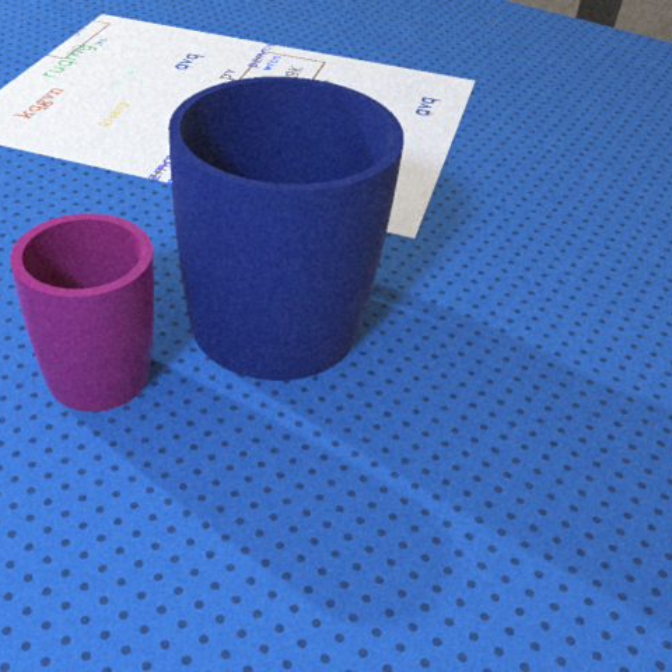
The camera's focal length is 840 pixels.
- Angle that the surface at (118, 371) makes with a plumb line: 6 deg
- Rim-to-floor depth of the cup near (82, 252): 6.4 centimeters
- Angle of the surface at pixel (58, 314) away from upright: 1 deg
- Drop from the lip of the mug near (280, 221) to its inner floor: 9.3 centimeters
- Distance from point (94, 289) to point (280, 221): 7.2 centimeters
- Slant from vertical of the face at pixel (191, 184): 1 deg
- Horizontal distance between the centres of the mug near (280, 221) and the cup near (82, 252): 8.7 centimeters
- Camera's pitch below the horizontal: 41 deg
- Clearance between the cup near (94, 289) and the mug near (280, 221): 1.4 centimeters
